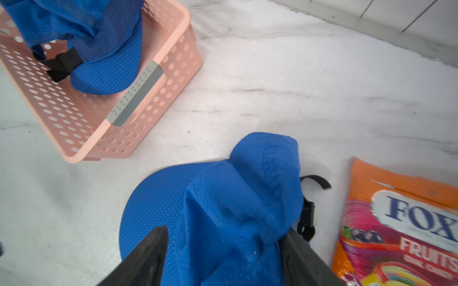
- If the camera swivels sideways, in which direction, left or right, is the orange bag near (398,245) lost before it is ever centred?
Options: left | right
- left
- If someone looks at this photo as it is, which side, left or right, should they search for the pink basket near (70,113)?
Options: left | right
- left
